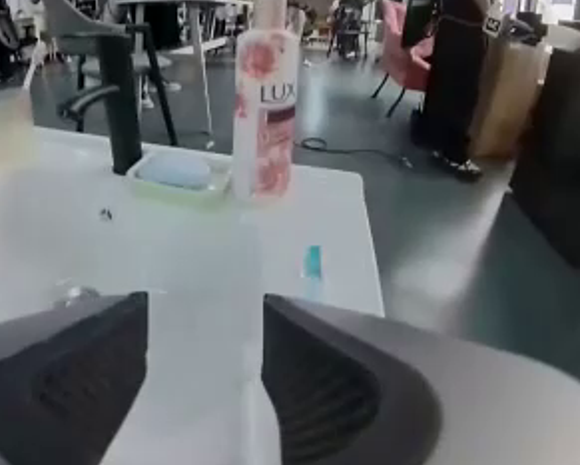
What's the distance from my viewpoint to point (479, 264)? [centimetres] About 111.2 centimetres.
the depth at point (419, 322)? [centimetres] About 89.5 centimetres.
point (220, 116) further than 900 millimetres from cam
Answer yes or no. Yes.
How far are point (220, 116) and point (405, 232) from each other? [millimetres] About 1335 millimetres.
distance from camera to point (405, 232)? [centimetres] About 118.2 centimetres.
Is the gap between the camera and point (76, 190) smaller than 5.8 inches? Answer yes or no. No.
